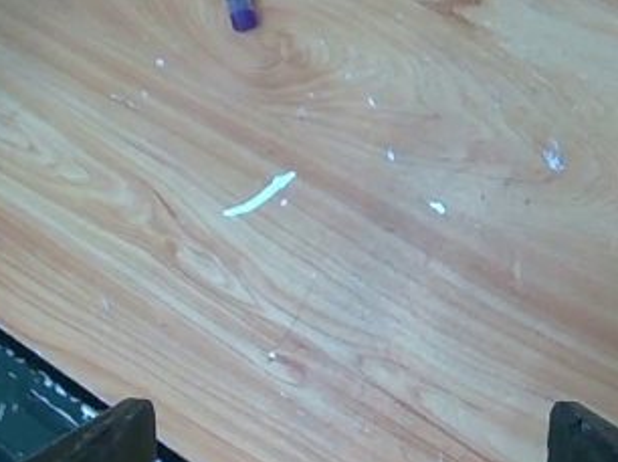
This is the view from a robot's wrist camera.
Q: For the surface at (39, 237) and the surface at (513, 152), which is farther from the camera?
A: the surface at (39, 237)
Q: Kindly provide the distance between the surface at (423, 218) and the surface at (370, 319).
A: 4.2 cm
Q: Find the distance between the surface at (370, 319) and the camera.
A: 28.8 cm
Q: Tell me the distance between the camera and the surface at (423, 218).
A: 28.3 cm
Q: Measure the surface at (178, 309) to the surface at (39, 237), straight line.
A: 7.9 cm
